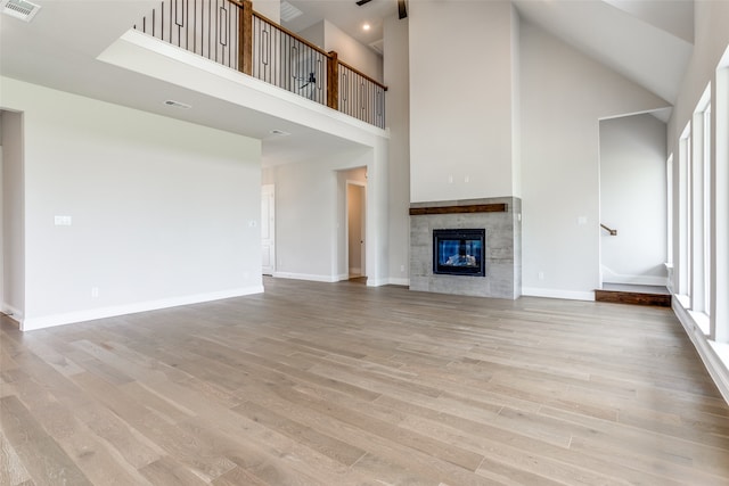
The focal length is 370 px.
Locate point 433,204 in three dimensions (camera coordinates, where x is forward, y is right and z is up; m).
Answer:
(6.56, 1.22, 0.68)

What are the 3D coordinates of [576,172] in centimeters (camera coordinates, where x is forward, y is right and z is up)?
(569, 325, 108)

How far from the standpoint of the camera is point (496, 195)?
5957 millimetres

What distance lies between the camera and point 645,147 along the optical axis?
6297 millimetres

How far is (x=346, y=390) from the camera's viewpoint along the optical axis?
2385mm

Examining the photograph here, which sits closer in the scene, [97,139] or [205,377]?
[205,377]

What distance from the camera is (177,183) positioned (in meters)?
5.31

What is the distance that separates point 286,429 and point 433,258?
4917mm

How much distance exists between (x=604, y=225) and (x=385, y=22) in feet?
19.2

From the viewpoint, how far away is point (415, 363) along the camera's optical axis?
9.49 ft

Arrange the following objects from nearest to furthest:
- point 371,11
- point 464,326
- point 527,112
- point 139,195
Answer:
point 464,326
point 139,195
point 527,112
point 371,11

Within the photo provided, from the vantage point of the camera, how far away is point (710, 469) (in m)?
1.58

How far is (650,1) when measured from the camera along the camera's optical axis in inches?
141

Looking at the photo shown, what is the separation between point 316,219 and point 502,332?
5.11 meters

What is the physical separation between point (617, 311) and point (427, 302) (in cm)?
245

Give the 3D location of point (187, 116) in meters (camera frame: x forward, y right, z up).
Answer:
(5.13, -2.44, 1.74)

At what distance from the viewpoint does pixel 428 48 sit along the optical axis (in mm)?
6621

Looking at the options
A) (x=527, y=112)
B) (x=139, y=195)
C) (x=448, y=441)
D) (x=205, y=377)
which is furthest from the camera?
(x=527, y=112)

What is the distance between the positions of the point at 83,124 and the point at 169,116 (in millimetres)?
1038

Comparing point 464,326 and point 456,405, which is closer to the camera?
point 456,405

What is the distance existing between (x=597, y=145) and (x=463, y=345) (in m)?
4.13

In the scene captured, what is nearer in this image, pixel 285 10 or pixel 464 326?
pixel 464 326

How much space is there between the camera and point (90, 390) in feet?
7.88
